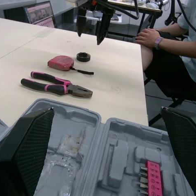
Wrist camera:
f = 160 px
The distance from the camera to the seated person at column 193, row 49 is 796 millimeters.
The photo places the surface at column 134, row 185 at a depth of 192 millimeters.
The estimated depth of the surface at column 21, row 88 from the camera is 335 millimeters.
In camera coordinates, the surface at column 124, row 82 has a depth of 414 millimeters.
